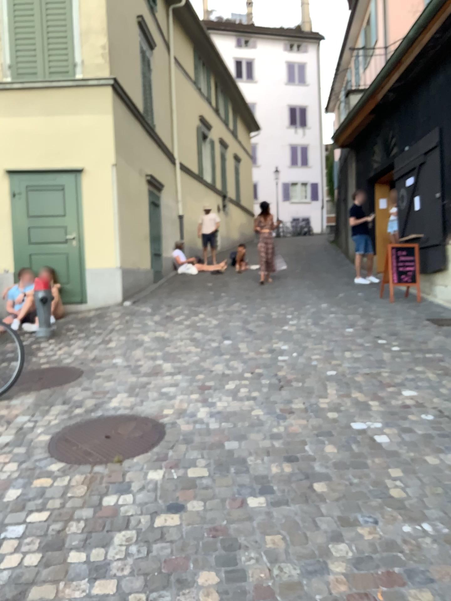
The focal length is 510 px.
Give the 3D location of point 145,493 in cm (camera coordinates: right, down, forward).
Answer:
(-40, 101, 258)

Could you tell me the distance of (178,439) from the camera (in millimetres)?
3186

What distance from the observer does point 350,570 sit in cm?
198

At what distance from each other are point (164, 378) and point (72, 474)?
1.68 metres

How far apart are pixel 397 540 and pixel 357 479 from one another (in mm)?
517

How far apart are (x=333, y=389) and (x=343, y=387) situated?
0.10m

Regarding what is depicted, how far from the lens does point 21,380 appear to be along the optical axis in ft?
14.4

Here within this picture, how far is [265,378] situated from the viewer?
4336 mm

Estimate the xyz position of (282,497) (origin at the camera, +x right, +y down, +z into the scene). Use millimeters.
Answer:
(284, 1009, 2516)

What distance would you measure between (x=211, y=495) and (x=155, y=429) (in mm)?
904

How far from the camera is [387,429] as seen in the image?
326 centimetres

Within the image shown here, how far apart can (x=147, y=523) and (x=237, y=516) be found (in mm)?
411

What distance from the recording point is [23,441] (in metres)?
3.23

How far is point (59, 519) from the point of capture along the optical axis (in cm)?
238

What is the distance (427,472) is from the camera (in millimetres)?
2734

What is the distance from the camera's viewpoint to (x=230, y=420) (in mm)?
3459

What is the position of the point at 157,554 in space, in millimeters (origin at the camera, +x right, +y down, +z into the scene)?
(-279, 1082, 2115)
